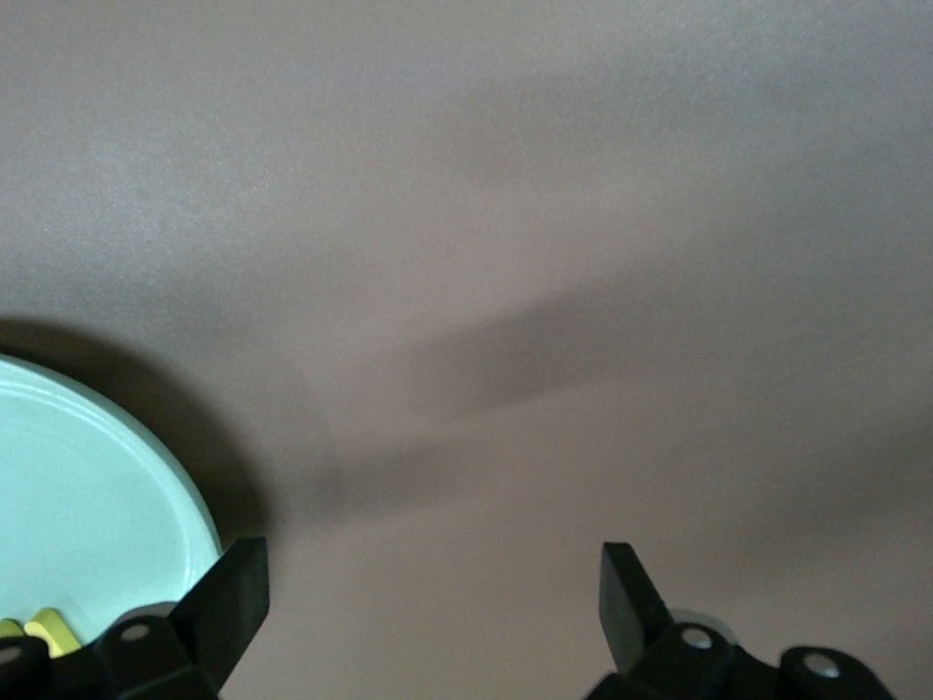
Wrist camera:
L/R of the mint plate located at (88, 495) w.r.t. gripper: Left.
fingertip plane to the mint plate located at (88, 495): 0.08 metres.
